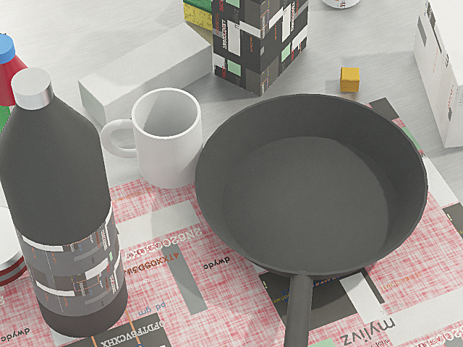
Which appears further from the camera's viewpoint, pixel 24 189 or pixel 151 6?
pixel 151 6

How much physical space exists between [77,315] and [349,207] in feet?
1.021

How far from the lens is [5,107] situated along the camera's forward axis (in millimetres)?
1074

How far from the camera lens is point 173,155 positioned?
1077 millimetres

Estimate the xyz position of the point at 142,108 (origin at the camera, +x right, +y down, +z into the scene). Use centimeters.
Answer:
(-9.4, -6.9, 110.2)

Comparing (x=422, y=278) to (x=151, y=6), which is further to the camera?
(x=151, y=6)

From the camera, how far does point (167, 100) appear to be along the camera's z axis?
111.1 centimetres

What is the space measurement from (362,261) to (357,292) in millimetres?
36

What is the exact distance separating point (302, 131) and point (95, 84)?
239 mm

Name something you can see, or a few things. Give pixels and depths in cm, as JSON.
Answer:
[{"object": "bottle", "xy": [61, 209], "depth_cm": 84.7}]

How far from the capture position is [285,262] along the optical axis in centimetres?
105.0

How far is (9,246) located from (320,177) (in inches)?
13.29

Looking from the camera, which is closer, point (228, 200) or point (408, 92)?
point (228, 200)

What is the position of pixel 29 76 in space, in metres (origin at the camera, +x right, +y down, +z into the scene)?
(-0.155, -0.074, 0.794)

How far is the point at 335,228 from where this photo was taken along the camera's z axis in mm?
1076

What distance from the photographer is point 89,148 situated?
2.745 ft

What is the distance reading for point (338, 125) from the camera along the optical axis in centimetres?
114.6

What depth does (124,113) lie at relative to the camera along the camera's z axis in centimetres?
117.3
